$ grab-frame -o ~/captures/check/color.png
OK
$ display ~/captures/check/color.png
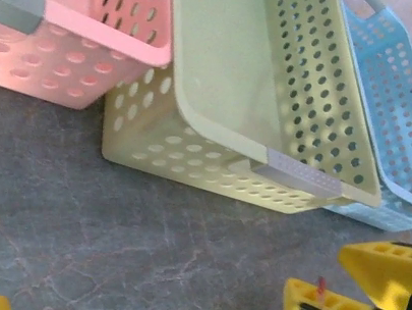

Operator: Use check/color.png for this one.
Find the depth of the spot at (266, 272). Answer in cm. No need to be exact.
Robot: roughly 31 cm
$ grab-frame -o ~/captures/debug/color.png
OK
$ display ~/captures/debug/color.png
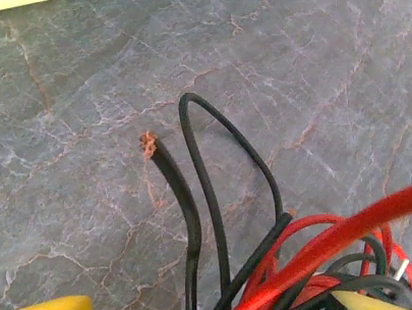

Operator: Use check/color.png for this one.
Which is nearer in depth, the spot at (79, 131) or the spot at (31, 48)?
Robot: the spot at (31, 48)
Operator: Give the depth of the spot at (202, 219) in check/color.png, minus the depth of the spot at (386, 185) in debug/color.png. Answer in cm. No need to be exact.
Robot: 7 cm
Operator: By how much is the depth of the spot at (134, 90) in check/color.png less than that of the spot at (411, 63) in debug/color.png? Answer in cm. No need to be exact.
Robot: 5 cm
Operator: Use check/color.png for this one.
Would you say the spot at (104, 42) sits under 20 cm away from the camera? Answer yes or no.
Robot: yes
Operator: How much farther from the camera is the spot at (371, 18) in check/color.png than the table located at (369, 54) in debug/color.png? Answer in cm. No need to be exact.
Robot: 28 cm
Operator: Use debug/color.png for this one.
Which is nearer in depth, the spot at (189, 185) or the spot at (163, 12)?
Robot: the spot at (189, 185)
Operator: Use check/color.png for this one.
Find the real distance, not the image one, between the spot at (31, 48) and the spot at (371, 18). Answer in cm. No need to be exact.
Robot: roughly 49 cm
